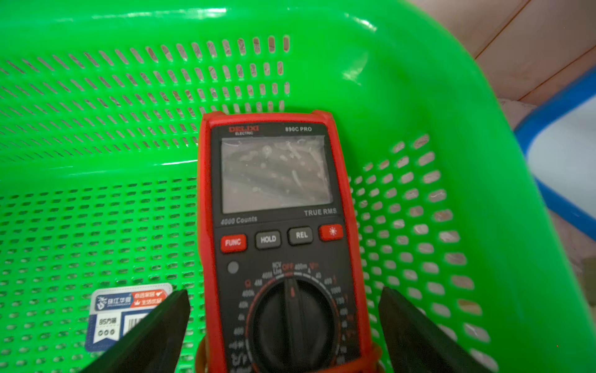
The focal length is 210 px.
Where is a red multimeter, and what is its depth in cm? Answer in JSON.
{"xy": [277, 200], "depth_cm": 10.1}
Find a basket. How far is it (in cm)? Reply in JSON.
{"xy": [419, 65], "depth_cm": 8.2}
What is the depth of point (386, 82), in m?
0.093
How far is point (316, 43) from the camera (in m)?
0.095
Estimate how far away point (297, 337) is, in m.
0.080
